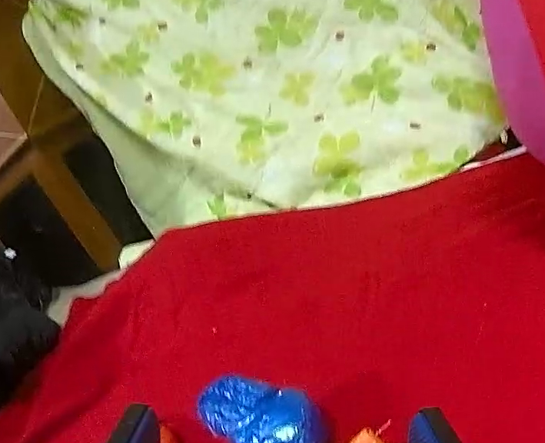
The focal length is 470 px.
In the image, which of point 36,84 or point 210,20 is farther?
point 36,84

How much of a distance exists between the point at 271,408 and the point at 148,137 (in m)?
0.788

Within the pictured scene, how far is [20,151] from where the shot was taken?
100.6cm

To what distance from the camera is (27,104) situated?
1.039 meters

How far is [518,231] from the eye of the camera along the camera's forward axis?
1.435 ft

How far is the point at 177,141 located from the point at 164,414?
60.1 centimetres

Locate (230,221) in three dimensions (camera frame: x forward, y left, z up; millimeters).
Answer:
(782, 70, 1)

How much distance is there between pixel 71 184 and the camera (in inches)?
42.40

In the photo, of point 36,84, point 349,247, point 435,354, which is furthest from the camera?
point 36,84

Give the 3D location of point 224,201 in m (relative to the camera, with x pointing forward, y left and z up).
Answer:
(1.046, 0.105, 0.044)

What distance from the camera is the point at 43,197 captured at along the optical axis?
1.075 metres

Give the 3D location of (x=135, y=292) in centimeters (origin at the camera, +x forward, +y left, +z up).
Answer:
(74.1, 22.3, -11.2)

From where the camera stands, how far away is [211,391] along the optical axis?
0.340 metres

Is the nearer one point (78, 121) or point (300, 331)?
point (300, 331)

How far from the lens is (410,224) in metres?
0.589

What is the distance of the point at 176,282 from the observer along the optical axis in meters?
0.725

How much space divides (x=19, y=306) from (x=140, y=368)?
0.413 m

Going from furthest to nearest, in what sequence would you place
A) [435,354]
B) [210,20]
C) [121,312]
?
[210,20] > [121,312] > [435,354]

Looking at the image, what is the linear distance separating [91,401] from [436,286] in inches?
20.14

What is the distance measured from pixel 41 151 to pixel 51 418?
65.4cm

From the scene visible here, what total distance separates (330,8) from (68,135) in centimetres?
69.7

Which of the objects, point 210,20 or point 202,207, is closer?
point 210,20

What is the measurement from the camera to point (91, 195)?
3.691 ft
